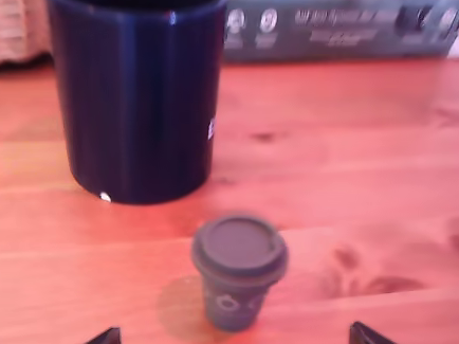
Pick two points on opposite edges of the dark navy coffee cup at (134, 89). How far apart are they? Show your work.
Actual size ≈ 7.5 cm
Edges: (58, 89), (217, 89)
Apparent size = 217 − 58 = 159 px
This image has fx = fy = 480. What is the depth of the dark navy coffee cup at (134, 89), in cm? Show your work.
Depth = focal length × actual size ÷ apparent size = 480 × 7.5 ÷ 159 = 22.6 cm
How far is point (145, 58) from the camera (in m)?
0.198
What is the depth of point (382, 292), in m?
0.217
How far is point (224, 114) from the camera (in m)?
0.329
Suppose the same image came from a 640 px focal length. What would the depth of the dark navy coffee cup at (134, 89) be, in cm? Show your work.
Depth = focal length × actual size ÷ apparent size = 640 × 7.5 ÷ 159 = 30.2 cm
